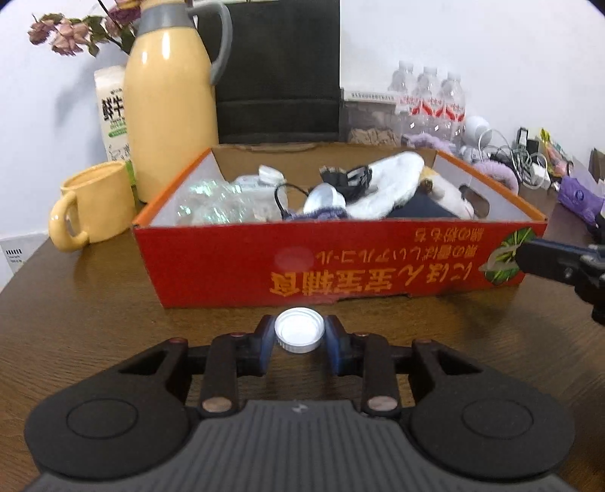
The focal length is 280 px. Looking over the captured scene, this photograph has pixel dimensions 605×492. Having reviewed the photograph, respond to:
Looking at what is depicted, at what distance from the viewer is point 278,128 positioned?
0.46 metres

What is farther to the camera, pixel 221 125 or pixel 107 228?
pixel 221 125

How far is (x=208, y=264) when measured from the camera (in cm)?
17.1

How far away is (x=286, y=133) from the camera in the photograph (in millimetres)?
468

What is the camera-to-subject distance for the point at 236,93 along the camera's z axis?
430 mm

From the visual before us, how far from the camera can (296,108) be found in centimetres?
44.5

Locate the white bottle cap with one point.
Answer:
(299,335)

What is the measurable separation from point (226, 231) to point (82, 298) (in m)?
0.17

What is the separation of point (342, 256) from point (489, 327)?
0.13 meters

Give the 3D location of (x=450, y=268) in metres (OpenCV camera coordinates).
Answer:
(0.111, 0.011, 0.188)

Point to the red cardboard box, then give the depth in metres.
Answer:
[341,261], 0.176 metres

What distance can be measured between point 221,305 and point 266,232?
0.230 feet

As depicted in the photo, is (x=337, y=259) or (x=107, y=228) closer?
(x=337, y=259)

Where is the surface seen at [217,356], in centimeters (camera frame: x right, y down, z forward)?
(-2.7, 3.3, 8.4)

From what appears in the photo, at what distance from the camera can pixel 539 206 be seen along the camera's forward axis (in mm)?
398

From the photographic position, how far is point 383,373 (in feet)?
0.24

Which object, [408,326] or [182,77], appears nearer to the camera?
[408,326]

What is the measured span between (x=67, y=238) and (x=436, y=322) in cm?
35.7

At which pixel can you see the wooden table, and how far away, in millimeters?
(95, 310), 188 millimeters

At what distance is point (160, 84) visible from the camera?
27.7 centimetres
